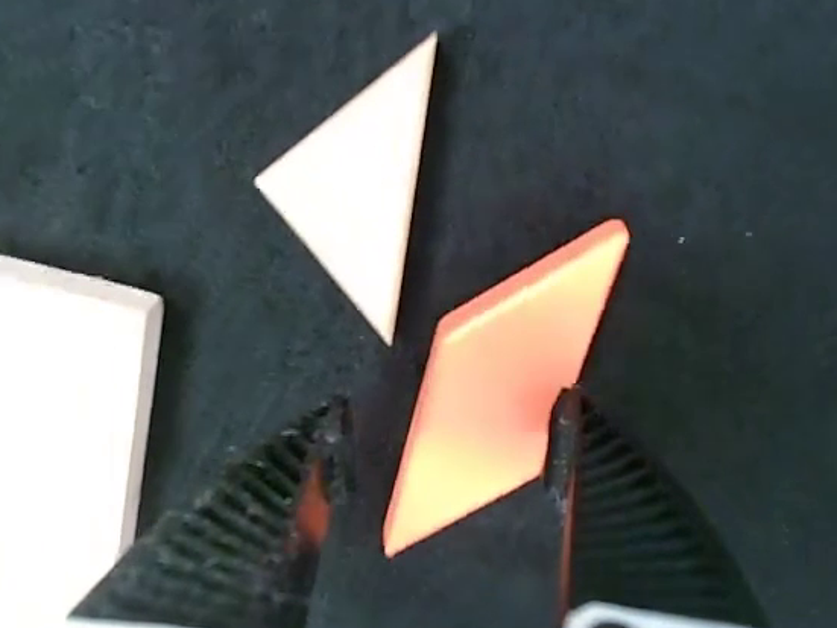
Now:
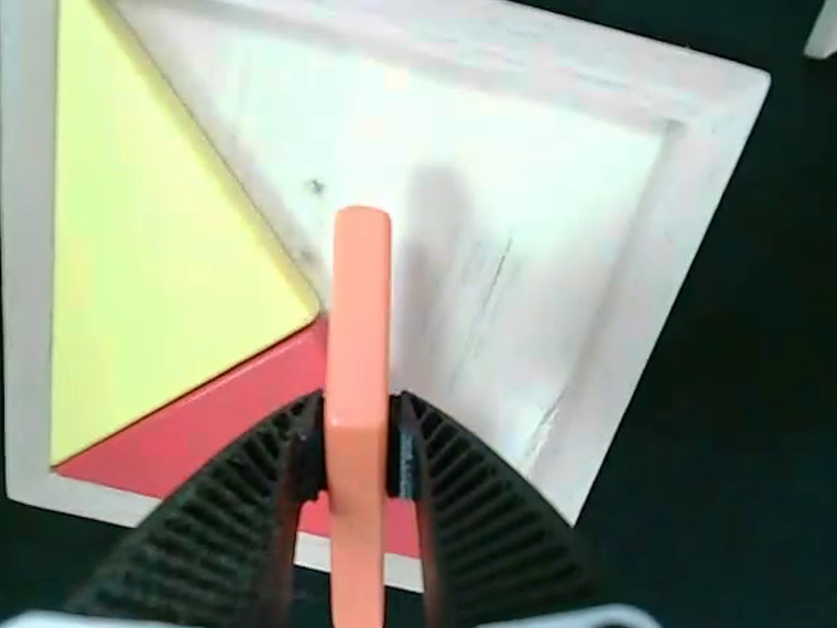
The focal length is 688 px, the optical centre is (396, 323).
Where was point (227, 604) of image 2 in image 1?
on the gripper
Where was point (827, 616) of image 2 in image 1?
out of view
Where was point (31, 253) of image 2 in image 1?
out of view
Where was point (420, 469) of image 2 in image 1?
on the gripper
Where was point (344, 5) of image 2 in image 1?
out of view
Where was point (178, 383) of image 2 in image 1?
out of view
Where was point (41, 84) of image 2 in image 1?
out of view
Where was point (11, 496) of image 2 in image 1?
out of view
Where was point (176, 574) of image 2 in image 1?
on the gripper
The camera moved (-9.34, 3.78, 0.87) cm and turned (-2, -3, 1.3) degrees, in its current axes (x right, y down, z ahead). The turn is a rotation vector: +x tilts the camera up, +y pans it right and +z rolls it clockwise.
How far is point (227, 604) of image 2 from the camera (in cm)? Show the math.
Match in image 1: it moves with the camera, so can't triangulate
Estimated depth ≈ 8.2 cm
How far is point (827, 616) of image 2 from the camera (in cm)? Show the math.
Match in image 1: out of view, so can't triangulate
Estimated depth ≈ 17.1 cm
